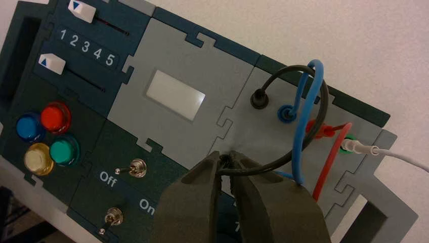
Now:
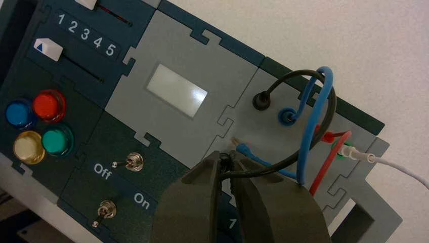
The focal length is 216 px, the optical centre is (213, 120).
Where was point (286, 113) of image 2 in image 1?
[284, 110]
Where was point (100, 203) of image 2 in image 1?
[107, 211]
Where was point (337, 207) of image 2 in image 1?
[346, 204]
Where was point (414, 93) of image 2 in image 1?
[424, 82]
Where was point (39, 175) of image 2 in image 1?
[49, 186]
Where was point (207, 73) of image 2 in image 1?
[203, 76]
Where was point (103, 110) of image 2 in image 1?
[105, 119]
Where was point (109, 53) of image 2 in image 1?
[109, 63]
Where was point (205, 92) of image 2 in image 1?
[203, 95]
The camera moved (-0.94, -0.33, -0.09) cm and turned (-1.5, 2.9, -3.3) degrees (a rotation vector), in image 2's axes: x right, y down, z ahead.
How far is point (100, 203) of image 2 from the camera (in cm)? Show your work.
In image 1: (107, 211)
Lens distortion: small
Without the rotation = (107, 211) rotated by (1.5, -2.9, 3.3) degrees = (89, 200)
Shift in x = 89 − 100 = -11 px
Pixels from centre = 89 − 213 = -124 px
Depth = (focal length × move right − pixels from centre × move ahead) ÷ shift = (216 × (-0.94) − (-124) × (-0.09)) ÷ (-11) = (-203.04 − 11.16) ÷ (-11) = -214.2 ÷ (-11) = 19.5 cm
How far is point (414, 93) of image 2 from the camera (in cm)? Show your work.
In image 1: (424, 82)
Lens distortion: small
Without the rotation = (424, 82) rotated by (1.5, -2.9, 3.3) degrees = (406, 89)
Shift in x = 406 − 414 = -8 px, too small to triangulate
Depth ≈ 22.9 cm
